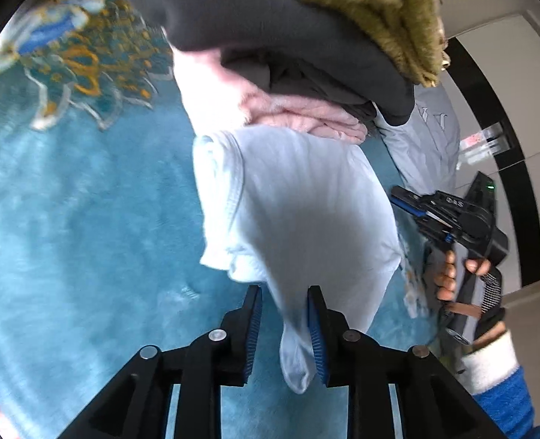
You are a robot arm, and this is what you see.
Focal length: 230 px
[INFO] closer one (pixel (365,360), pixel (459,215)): pixel (365,360)
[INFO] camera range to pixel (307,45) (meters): 0.105
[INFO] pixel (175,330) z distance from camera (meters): 0.105
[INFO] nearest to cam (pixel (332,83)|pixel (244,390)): pixel (244,390)
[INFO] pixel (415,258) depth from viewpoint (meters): 0.435
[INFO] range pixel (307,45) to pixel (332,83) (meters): 0.077
